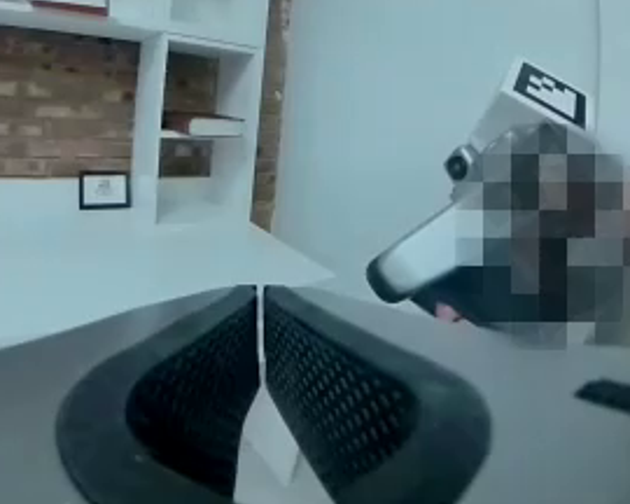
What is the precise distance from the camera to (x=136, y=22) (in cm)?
60.6

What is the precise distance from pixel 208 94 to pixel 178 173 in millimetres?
303

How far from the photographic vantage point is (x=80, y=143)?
88.9 cm

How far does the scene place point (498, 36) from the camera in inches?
28.42

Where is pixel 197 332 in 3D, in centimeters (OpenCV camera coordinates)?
(-2.8, 2.1, 8.8)

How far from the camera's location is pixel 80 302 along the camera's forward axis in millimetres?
533

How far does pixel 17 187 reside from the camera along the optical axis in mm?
761

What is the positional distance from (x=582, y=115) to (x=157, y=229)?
884 millimetres

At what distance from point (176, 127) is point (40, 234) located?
0.421 meters

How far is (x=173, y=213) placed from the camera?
0.979m

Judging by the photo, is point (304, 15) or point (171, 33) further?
point (304, 15)

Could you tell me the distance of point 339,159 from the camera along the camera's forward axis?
1.163 m

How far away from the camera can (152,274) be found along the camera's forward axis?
673 millimetres

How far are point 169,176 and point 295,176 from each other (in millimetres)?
475

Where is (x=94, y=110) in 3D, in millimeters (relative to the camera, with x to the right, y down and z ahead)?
(-665, -387, 872)

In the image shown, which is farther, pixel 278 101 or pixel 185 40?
pixel 278 101

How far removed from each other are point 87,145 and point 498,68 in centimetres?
117.4

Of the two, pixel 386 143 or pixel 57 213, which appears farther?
pixel 386 143

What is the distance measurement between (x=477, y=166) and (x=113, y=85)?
105.8 centimetres

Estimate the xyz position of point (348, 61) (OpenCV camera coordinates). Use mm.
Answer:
(128, -601, 1035)

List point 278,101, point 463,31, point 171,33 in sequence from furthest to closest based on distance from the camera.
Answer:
1. point 278,101
2. point 463,31
3. point 171,33

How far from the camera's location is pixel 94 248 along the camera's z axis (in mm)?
709

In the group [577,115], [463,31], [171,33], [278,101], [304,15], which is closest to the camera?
[577,115]
